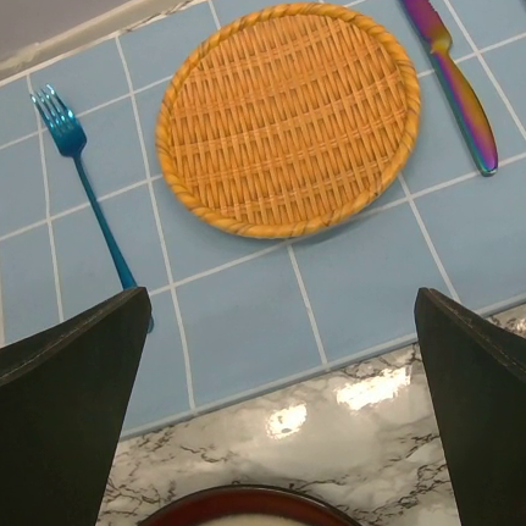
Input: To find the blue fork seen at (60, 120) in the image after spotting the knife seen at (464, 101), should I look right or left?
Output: left
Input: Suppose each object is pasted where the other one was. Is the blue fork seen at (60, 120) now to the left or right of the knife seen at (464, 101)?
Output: right
